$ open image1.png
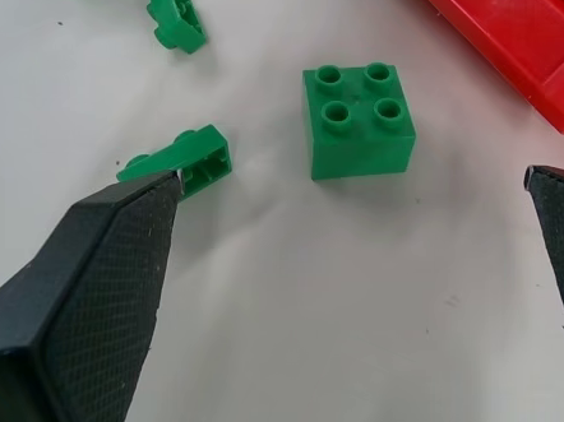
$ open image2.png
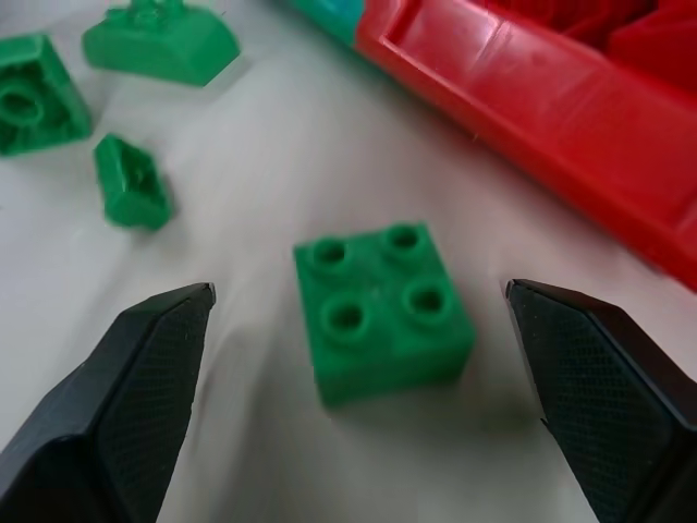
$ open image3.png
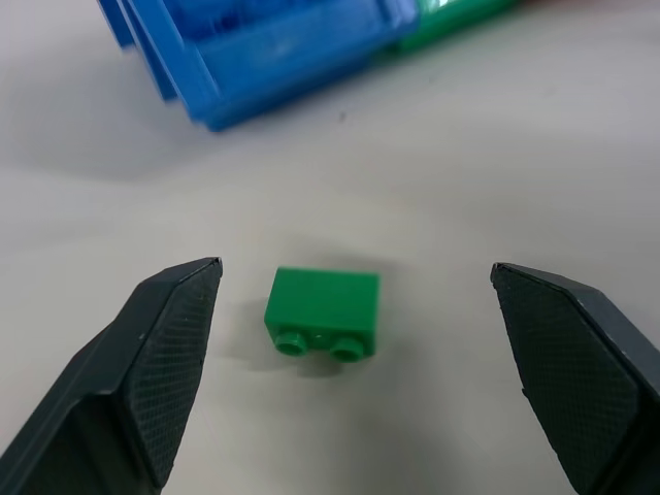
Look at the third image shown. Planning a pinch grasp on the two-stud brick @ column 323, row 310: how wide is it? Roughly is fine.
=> 30 millimeters
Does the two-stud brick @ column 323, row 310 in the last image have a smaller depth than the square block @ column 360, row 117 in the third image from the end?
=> yes
